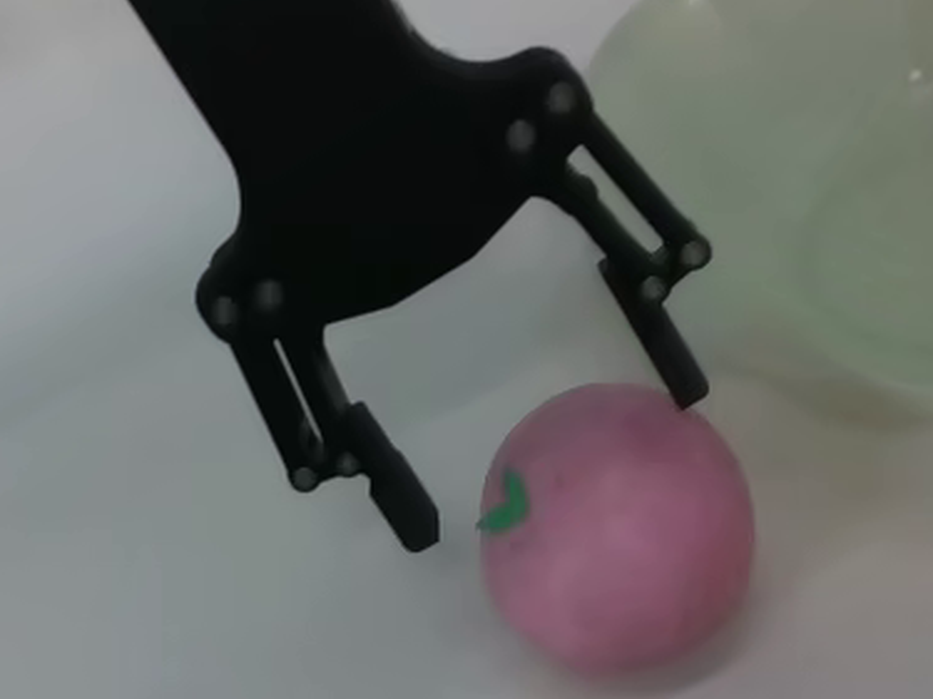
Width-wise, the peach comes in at 2.4 in.
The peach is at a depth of 12.9 in.
